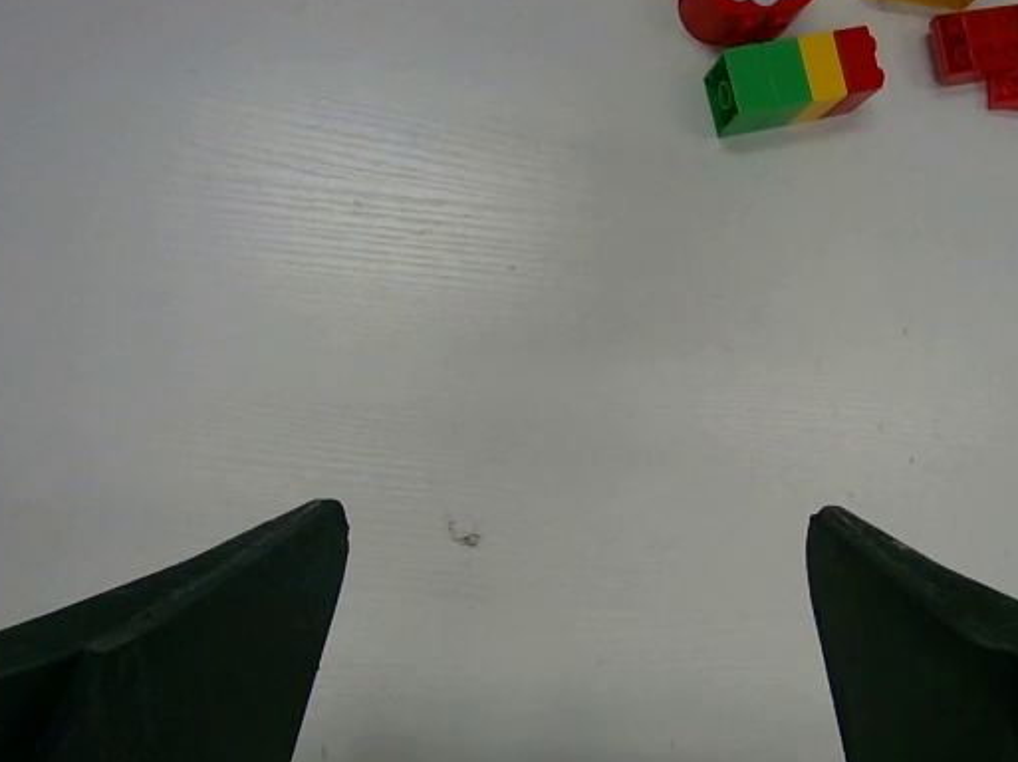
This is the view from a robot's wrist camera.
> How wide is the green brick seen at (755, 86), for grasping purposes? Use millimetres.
47 millimetres
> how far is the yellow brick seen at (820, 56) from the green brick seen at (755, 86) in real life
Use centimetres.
3.8 centimetres
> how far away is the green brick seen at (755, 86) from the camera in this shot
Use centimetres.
36.1 centimetres
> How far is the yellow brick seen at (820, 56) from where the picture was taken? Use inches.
14.4 inches
